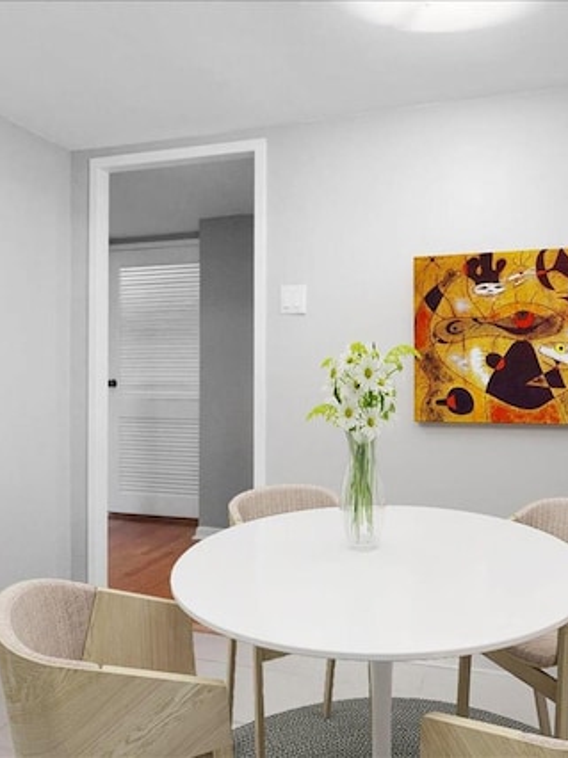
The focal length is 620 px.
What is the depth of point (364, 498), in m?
1.572
